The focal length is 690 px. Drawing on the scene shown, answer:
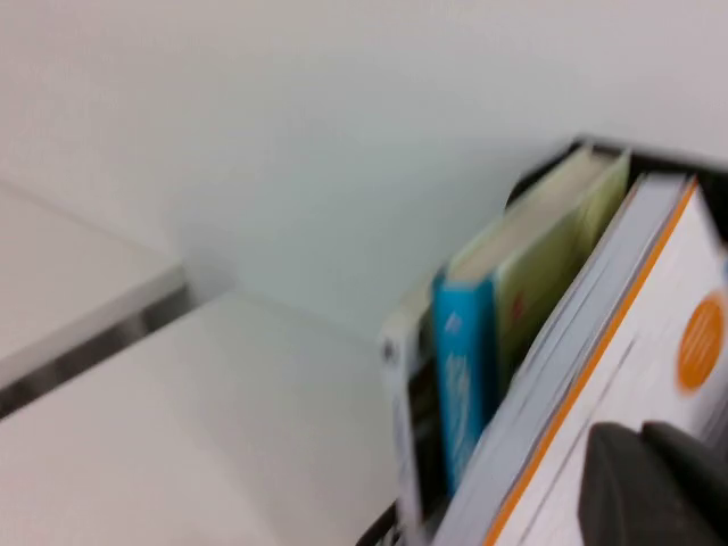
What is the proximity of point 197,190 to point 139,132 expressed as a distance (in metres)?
0.087

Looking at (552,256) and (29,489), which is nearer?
(552,256)

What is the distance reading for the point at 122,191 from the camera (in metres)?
0.801

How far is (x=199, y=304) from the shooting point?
826mm

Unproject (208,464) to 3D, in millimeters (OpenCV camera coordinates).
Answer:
(-124, 142, 560)

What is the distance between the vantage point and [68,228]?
90.1 cm

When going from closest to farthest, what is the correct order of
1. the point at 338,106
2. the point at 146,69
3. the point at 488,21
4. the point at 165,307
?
the point at 488,21 < the point at 338,106 < the point at 146,69 < the point at 165,307

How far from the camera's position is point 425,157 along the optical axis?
0.501m

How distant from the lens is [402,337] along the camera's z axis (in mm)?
288

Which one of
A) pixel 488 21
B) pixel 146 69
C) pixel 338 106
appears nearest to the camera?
pixel 488 21

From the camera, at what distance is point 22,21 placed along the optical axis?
0.744 metres

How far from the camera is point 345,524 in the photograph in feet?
1.665

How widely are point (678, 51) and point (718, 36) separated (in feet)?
0.067

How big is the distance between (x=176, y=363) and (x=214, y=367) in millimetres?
39

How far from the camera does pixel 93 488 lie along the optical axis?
1.779 feet

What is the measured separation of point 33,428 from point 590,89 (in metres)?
0.517

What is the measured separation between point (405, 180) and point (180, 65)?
24.7 centimetres

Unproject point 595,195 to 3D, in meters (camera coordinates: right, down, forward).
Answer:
(0.119, -0.048, 0.352)

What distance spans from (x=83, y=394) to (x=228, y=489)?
18.9 centimetres

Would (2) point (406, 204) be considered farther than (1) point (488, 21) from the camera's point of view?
Yes

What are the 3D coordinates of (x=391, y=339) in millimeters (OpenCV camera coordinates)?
(13, 21, 291)

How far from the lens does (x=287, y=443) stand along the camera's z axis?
57.8 centimetres

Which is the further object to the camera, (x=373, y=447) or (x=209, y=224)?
(x=209, y=224)
